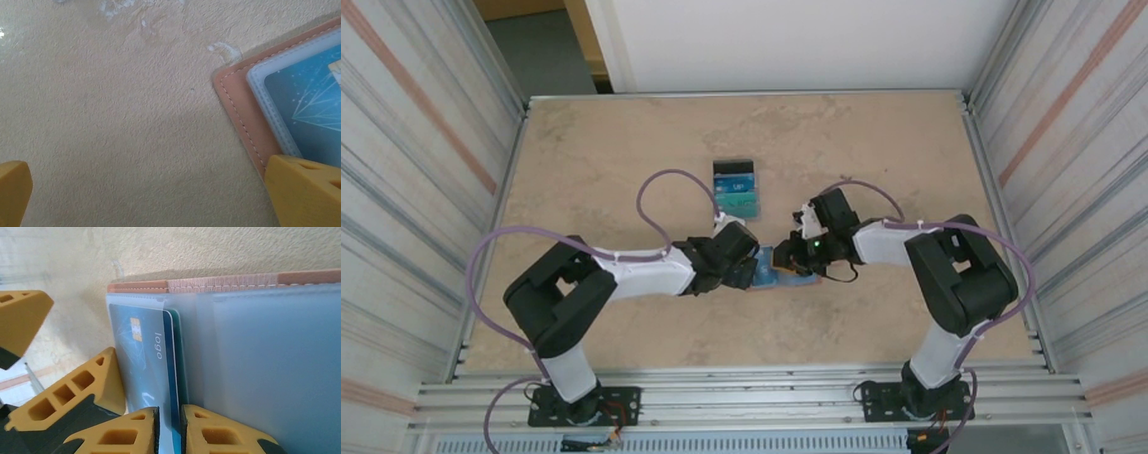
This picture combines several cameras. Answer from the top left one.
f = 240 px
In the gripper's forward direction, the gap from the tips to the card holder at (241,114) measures 15 mm.
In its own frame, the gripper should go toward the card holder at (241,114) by 40 mm right and 16 mm up.
